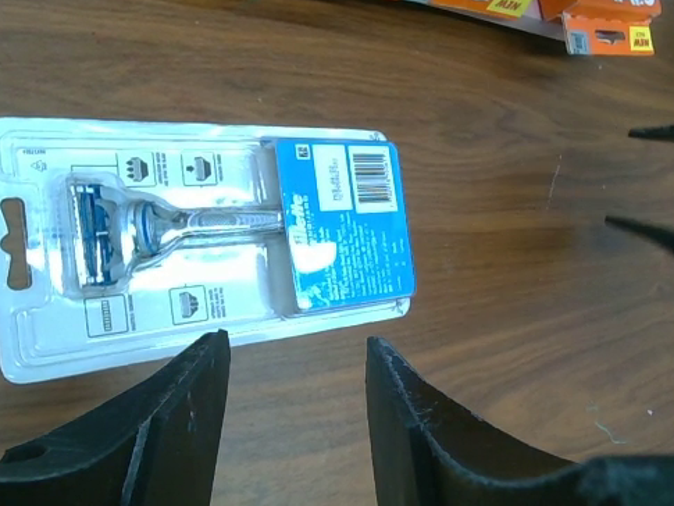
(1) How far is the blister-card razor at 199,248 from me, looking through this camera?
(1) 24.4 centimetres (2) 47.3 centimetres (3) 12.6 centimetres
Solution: (1) 24.4 centimetres
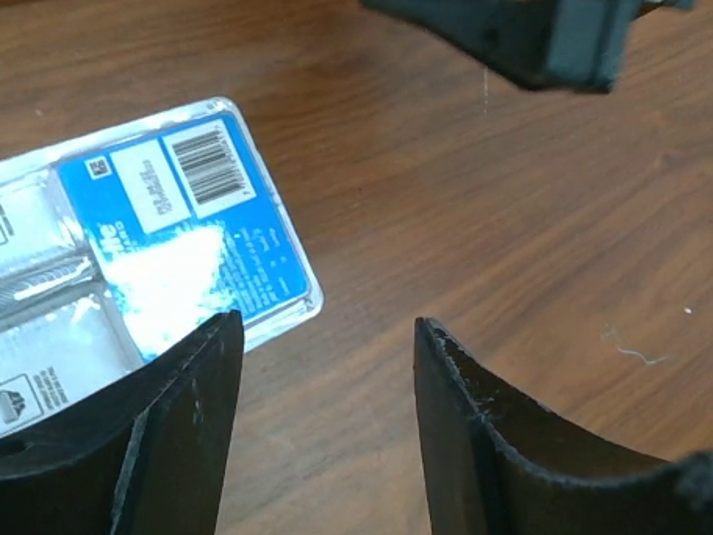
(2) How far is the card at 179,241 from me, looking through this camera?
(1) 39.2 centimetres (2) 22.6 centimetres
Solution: (2) 22.6 centimetres
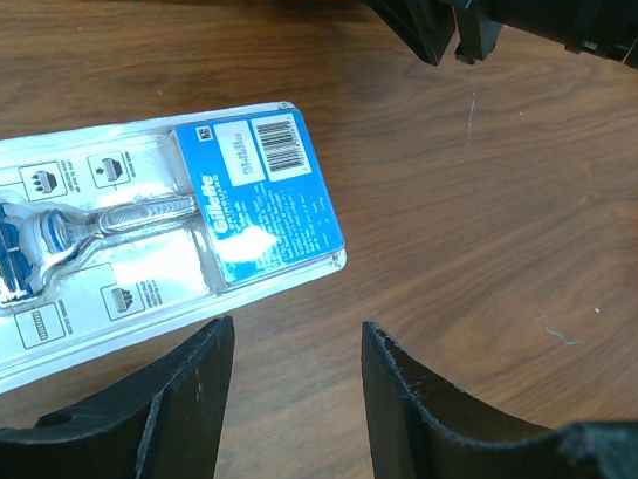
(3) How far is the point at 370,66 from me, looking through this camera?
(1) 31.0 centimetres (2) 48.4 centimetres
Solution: (1) 31.0 centimetres
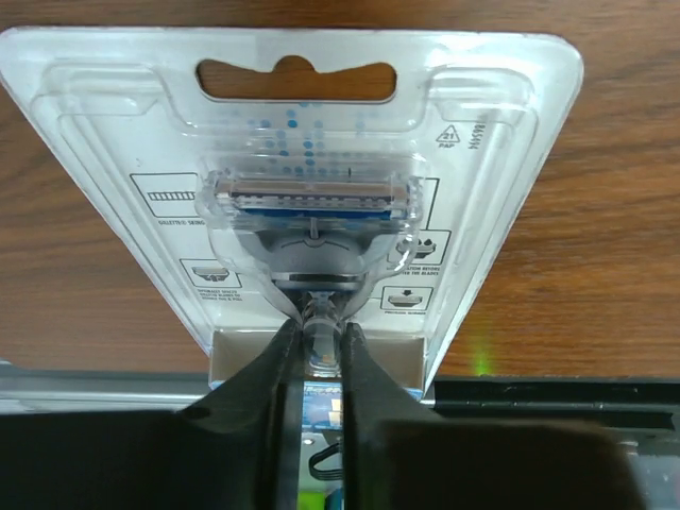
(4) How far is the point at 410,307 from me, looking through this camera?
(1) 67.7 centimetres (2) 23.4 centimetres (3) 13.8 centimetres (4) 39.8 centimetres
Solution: (3) 13.8 centimetres
